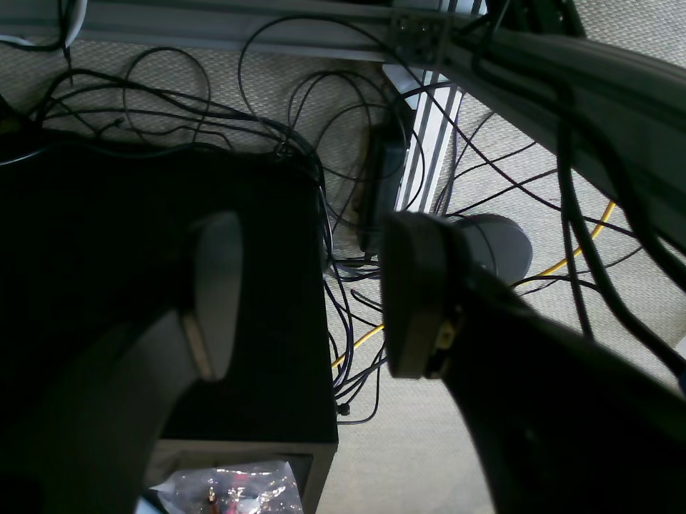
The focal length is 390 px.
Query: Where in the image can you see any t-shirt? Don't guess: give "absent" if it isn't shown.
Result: absent
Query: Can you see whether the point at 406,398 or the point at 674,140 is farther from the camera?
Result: The point at 406,398.
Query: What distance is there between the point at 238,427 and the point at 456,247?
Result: 0.222 metres.
